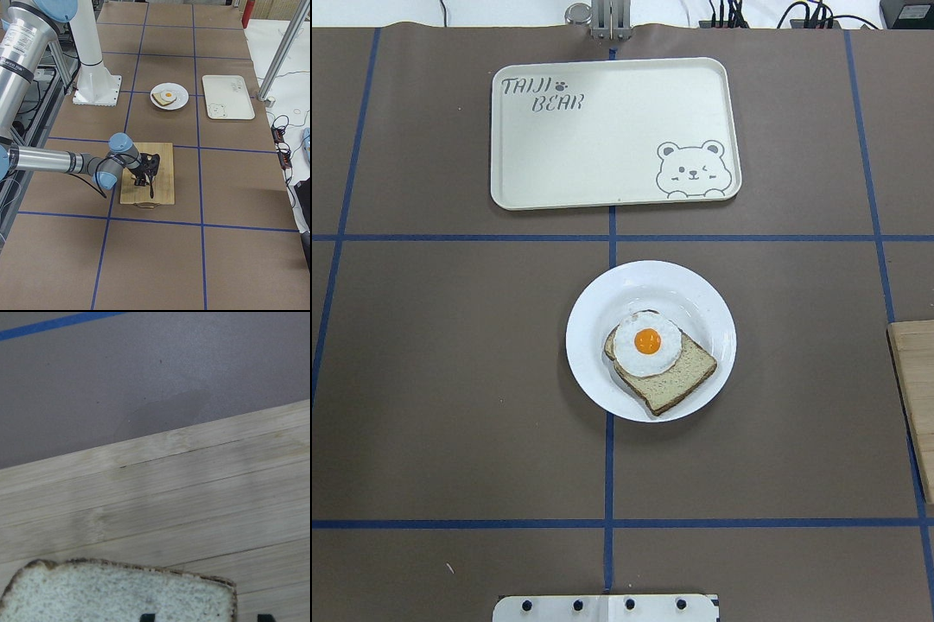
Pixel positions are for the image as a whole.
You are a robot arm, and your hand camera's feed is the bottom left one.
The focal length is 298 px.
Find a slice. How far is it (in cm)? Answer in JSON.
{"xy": [115, 593], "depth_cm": 17.9}
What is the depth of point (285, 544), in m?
0.178
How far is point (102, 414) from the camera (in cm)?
23.7
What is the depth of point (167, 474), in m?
0.199
